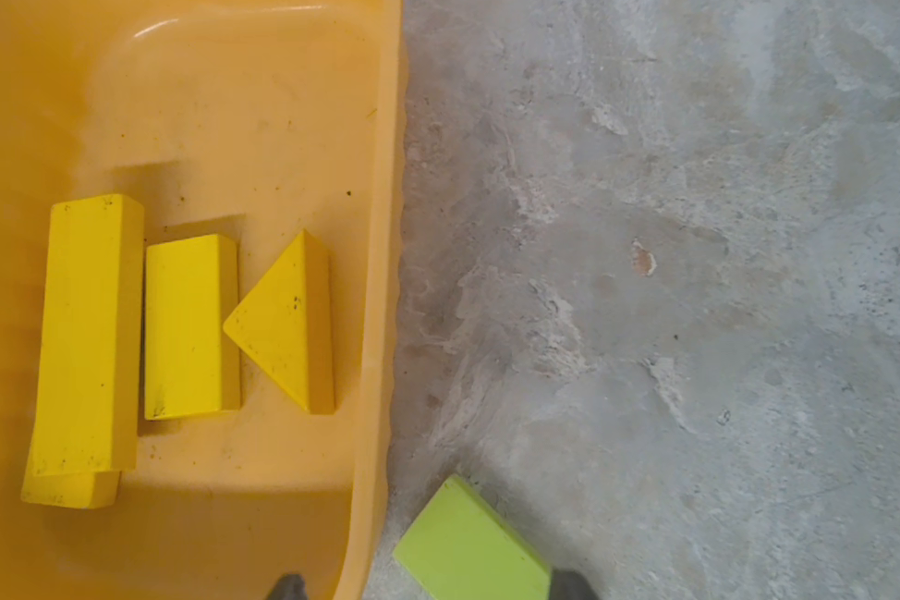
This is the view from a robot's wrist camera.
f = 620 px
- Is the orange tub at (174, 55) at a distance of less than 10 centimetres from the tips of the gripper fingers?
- no
